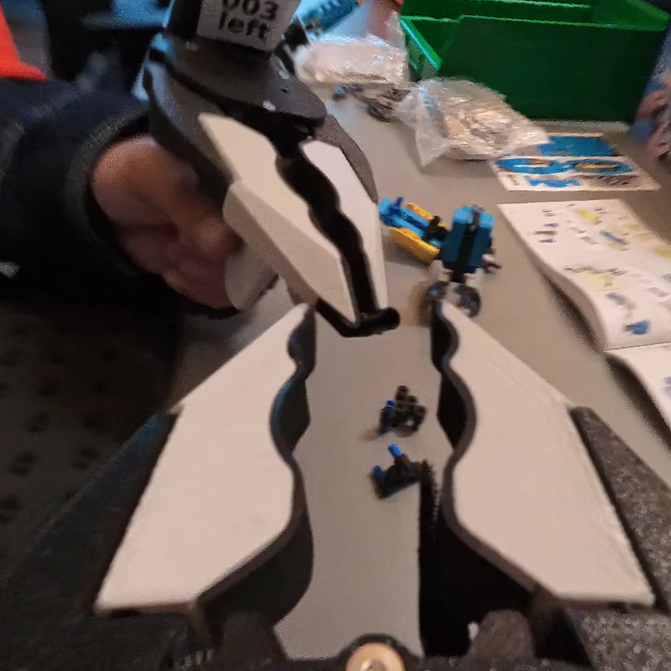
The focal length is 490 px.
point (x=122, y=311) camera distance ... 30.0 centimetres.
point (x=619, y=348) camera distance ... 31.6 centimetres.
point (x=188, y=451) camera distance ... 8.6 centimetres.
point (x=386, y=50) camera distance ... 63.7 centimetres.
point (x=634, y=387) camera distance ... 29.6 centimetres.
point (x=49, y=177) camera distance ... 28.5 centimetres.
